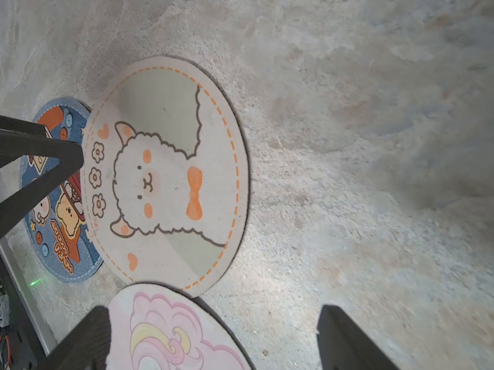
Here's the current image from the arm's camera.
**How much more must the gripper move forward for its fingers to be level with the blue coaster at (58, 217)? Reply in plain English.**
The fingertips would come level with the blue coaster after a forward move of 18.7 centimetres.

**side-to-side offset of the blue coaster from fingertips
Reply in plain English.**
The horizontal offset in the image from the tool tip to the blue coaster is 17.5 centimetres left.

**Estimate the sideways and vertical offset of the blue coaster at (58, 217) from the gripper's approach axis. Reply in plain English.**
The in-plane displacement from the gripper axis to the blue coaster at (58, 217) amounts to 17.5 centimetres left and 11.3 centimetres down.

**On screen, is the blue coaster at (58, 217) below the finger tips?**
No.

